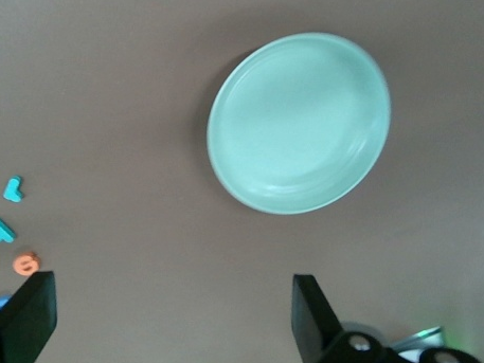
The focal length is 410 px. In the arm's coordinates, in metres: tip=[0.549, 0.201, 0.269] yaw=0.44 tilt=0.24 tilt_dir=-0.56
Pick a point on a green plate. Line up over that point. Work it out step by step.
Green plate: pixel (299, 123)
Going straight down, the gripper lands at: (156, 109)
Gap right in the picture ≈ 0.154 m
Gap up in the picture ≈ -0.022 m
Picture right, in the arm's axes = (cos(yaw), sin(yaw)) = (cos(0.44), sin(0.44)) = (0.905, 0.426)
Picture up, in the arm's axes = (-sin(yaw), cos(yaw)) = (-0.426, 0.905)
Move = gap right * picture right + gap up * picture up = 0.154 * (0.905, 0.426) + (-0.022) * (-0.426, 0.905) = (0.149, 0.046) m
Goal = tip + move = (0.549, 0.201) + (0.149, 0.046) = (0.698, 0.247) m
Distance to move = sqrt(0.149^2 + 0.046^2) = 0.156 m
Already lined up (within 0.02 m)? 0.156 >= 0.02, so no
